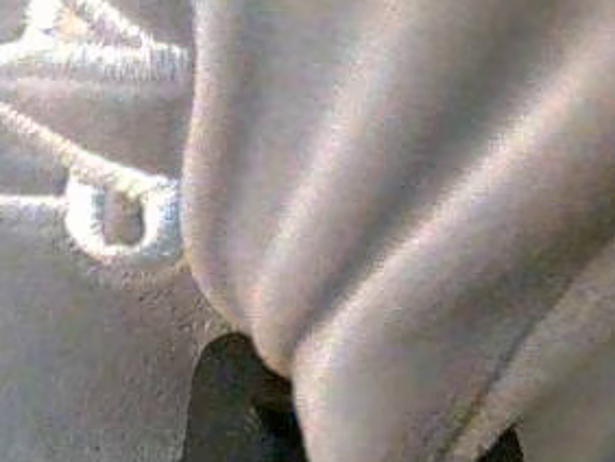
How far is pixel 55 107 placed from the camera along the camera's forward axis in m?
0.092

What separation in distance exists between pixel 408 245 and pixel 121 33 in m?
0.037

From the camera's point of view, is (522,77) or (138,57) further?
(138,57)

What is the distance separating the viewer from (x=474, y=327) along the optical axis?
6.5 centimetres

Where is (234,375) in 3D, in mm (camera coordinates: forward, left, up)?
(73, 6, -12)

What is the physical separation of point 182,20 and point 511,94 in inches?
1.24

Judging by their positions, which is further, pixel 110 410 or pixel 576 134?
pixel 110 410

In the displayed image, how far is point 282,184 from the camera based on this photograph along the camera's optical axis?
0.243 feet

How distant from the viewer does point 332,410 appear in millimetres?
66

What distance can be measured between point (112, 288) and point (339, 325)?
0.035 metres

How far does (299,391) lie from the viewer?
0.227ft

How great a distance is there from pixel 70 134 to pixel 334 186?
0.037m

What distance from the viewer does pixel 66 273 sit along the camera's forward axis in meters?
0.095

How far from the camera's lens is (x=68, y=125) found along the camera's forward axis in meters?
0.092

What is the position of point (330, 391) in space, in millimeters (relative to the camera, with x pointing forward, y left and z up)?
(67, -2, -12)

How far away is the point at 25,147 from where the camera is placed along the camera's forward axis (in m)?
0.094

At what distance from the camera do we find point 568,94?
6.2 centimetres

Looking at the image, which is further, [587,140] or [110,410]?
[110,410]

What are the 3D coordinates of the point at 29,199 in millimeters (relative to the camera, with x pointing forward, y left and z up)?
(95, 30, 3)
